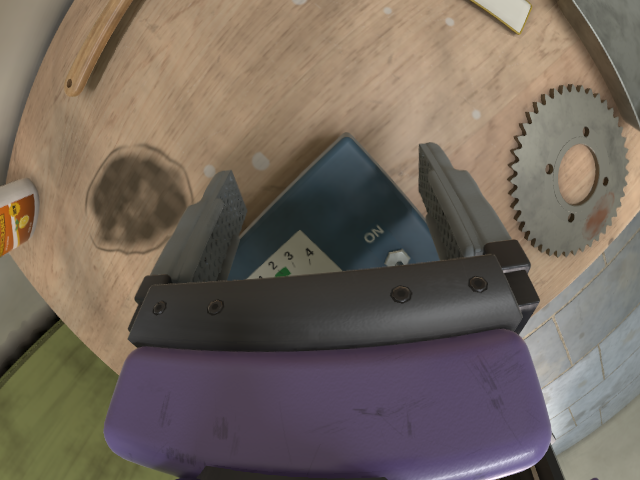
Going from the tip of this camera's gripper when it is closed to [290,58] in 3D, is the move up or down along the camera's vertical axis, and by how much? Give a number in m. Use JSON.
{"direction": "up", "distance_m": 0.106}

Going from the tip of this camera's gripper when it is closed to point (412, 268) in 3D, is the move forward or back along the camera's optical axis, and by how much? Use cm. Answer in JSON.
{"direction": "back", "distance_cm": 8.4}

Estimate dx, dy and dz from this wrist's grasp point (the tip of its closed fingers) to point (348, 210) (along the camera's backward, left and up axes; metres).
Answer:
(-0.018, -0.013, -0.015)

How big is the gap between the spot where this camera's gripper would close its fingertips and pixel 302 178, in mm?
20

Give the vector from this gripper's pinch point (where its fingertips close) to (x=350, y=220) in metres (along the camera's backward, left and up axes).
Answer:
(-0.020, -0.014, -0.021)

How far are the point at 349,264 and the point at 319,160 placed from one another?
0.07 metres

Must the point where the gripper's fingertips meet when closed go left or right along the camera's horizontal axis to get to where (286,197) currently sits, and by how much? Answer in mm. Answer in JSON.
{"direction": "left", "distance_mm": 23}

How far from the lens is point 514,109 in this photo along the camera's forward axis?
193 mm

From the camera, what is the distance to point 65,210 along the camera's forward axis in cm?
26.7

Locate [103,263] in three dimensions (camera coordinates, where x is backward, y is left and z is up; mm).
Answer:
(-289, 258, -28)

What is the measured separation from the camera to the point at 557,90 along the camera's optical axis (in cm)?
17.8

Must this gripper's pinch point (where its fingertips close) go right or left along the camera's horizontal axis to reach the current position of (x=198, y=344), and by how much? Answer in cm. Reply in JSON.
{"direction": "left", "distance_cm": 3.1}

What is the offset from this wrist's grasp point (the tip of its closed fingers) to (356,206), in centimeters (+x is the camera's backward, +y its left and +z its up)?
(-1.7, -1.7, -1.3)

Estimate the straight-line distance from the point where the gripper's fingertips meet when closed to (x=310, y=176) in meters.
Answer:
0.02

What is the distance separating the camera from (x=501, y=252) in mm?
74

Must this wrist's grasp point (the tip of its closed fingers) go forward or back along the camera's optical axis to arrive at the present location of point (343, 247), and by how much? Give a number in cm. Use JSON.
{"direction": "forward", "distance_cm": 2.7}

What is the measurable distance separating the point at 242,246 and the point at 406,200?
0.340ft

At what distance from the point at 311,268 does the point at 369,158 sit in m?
0.07

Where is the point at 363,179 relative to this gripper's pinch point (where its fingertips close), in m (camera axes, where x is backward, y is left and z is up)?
(-0.010, -0.021, 0.001)

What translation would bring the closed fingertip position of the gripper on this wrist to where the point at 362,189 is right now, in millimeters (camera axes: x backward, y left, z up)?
(-13, -20, -4)
